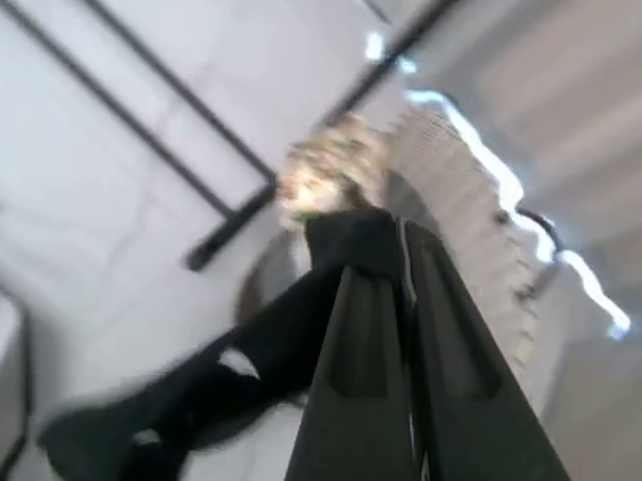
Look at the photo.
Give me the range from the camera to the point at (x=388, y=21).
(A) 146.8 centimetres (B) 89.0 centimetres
A
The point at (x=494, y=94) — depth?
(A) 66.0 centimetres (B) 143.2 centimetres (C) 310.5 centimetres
B
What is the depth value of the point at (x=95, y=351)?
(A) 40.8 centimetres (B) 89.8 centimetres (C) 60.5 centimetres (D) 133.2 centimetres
B
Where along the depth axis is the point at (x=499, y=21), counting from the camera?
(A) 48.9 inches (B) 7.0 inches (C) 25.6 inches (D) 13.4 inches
A
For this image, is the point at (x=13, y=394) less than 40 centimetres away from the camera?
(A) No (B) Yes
A
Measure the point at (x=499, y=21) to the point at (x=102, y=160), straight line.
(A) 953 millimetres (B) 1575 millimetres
A
